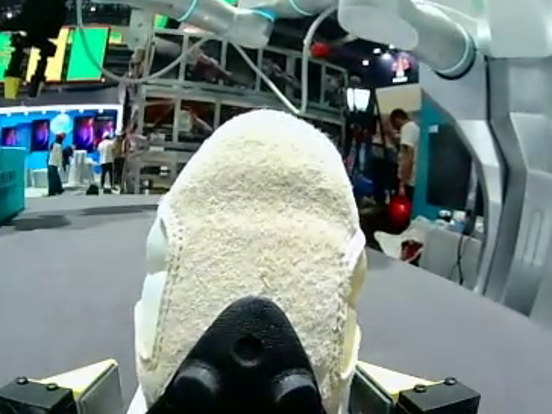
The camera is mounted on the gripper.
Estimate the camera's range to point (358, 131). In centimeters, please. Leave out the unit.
313.9
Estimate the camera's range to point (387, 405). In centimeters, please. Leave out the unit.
7.3
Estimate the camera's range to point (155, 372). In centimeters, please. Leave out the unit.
6.4
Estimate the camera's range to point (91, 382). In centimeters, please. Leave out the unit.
7.0
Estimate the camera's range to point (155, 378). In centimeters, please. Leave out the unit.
6.4
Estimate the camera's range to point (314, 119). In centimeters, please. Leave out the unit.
274.7
